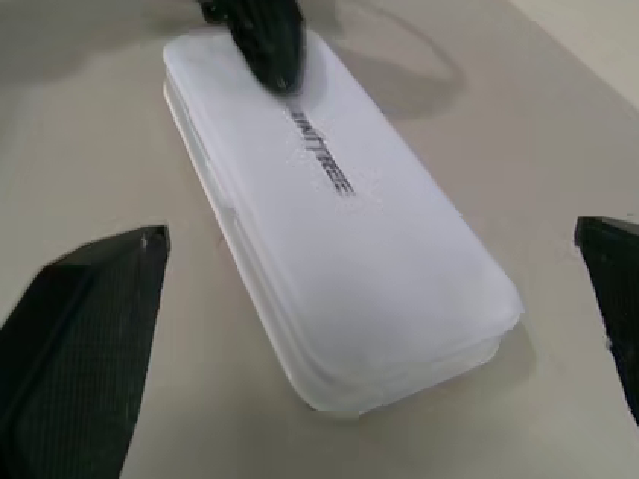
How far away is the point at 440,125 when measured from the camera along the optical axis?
326mm

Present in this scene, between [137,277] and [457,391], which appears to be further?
[457,391]

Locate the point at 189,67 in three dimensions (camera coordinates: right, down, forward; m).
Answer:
(-0.062, -0.081, 0.279)

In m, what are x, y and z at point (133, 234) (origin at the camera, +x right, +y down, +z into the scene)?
(-0.029, -0.001, 0.096)

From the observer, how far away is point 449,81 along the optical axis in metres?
0.355

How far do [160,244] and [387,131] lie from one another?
0.192 metres

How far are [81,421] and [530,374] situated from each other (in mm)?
197

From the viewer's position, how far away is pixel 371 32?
37.5 cm

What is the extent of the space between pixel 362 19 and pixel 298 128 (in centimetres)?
15.5

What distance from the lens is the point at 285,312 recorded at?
20.7cm

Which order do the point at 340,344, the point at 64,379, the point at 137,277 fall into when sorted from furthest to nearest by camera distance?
the point at 340,344 → the point at 137,277 → the point at 64,379

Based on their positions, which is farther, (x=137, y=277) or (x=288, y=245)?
(x=288, y=245)

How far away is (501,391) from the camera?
0.226 metres

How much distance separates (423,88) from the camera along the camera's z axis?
1.129 feet

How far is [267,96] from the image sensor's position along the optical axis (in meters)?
0.277

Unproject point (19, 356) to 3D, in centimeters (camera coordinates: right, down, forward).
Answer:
(-3.1, 1.2, 6.3)

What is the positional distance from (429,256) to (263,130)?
3.58 inches

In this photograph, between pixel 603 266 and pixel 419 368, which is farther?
pixel 419 368

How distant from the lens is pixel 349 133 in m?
0.272

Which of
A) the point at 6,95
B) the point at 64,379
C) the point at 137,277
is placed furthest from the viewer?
the point at 6,95

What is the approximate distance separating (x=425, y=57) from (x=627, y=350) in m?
0.309

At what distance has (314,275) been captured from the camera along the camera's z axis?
0.217m

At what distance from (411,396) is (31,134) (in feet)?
0.660
